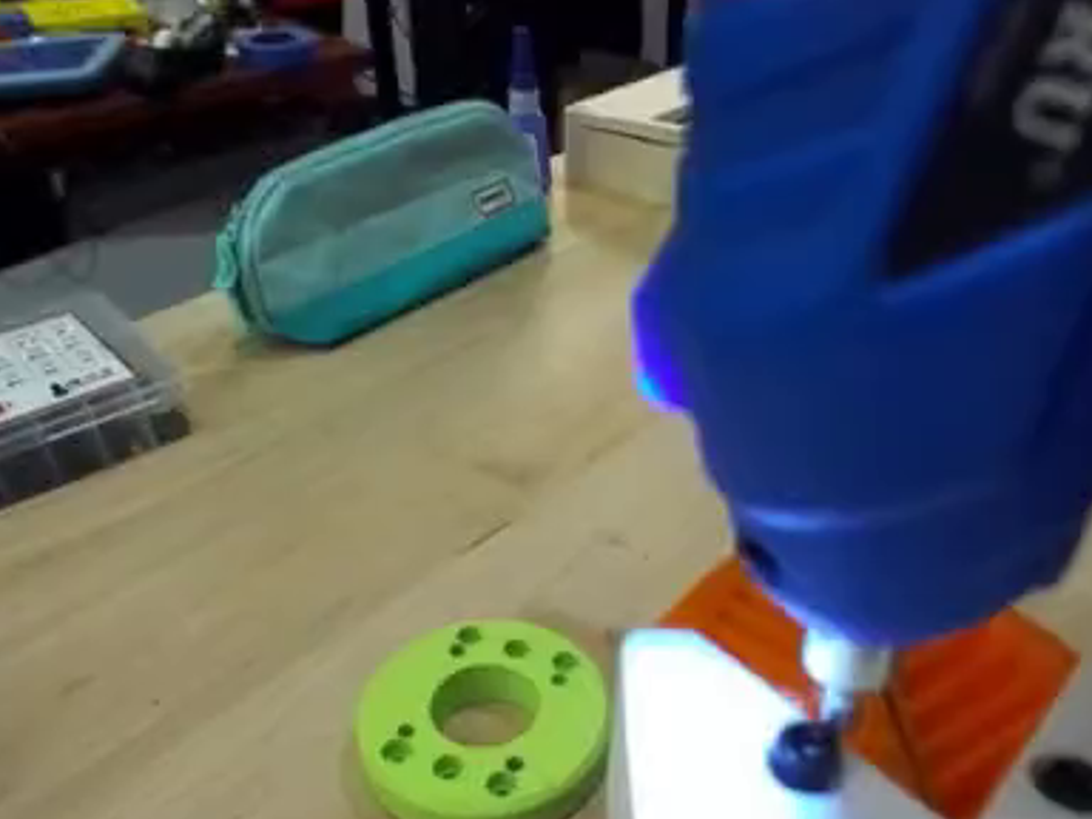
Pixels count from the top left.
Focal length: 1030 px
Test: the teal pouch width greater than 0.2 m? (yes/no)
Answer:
no
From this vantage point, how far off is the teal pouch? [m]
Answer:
approximately 0.635 m
